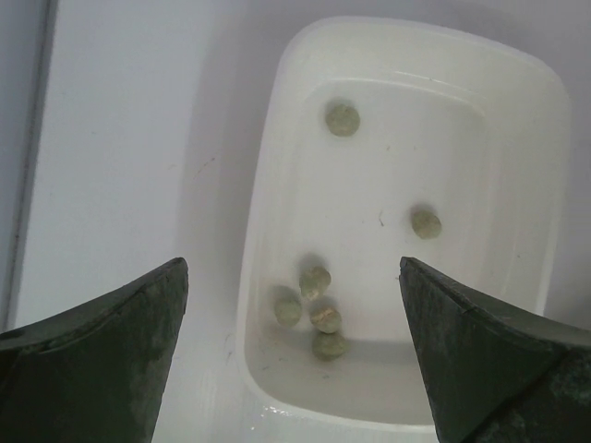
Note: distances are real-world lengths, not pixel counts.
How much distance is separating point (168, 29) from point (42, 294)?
0.308 m

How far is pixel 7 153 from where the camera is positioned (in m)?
0.357

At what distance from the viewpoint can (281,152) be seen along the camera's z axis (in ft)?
1.233

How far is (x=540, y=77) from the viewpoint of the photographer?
33.2 cm

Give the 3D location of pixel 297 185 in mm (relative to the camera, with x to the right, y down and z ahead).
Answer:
(0, -39, 386)

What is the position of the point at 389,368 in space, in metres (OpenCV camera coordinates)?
(0.101, 0.162, 0.396)

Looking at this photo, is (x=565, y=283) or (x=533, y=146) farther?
(x=565, y=283)

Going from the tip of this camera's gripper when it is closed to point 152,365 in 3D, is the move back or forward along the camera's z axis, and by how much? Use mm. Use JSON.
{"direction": "back", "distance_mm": 36}

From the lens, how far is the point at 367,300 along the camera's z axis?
396mm

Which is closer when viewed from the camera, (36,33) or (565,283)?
(36,33)

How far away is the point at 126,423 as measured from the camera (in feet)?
0.316

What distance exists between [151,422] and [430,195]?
356 millimetres

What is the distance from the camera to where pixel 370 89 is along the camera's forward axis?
38.8 centimetres

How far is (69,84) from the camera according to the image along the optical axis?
0.368 metres

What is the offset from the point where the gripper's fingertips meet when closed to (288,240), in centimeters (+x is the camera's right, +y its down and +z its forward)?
(-0.8, 0.1, 23.8)

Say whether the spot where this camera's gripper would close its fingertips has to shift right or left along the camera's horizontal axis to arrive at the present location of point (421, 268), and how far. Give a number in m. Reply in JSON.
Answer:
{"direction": "right", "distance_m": 0.046}

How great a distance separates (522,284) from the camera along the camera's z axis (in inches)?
14.03

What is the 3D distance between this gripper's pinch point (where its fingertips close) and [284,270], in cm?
24.1

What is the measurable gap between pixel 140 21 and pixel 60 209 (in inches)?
8.36

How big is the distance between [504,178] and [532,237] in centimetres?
7.5

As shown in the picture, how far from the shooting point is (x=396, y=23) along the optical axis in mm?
320

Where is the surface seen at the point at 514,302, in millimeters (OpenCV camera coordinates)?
(221, 82, 363)

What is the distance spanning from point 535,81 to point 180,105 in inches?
13.84

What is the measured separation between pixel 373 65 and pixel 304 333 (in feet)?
0.965

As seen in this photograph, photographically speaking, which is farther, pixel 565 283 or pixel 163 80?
pixel 565 283
